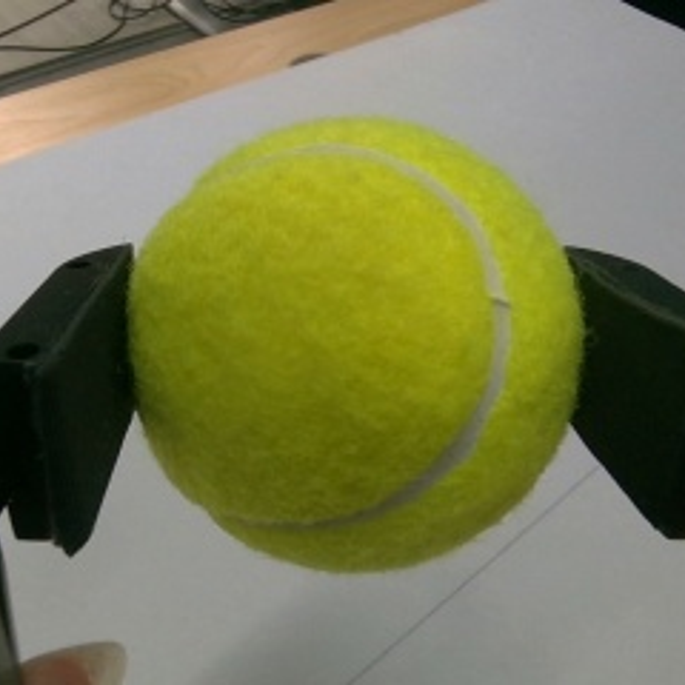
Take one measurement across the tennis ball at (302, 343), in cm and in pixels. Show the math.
Actual size: about 6.7 cm
Edges: (132, 343), (580, 343)
Size in pixels = 580 - 132 = 448 px
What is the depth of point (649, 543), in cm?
21.5
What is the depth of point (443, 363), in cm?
7.8
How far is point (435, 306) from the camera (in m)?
0.079
